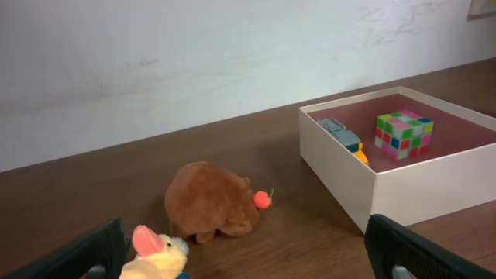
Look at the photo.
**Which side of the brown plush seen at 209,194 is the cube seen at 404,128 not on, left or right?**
left

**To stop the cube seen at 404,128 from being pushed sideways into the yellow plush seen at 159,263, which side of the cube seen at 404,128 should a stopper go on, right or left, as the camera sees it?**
left

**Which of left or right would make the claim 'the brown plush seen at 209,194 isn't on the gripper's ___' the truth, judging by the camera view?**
right

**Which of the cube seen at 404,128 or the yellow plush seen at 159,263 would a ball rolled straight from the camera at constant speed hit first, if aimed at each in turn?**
the yellow plush

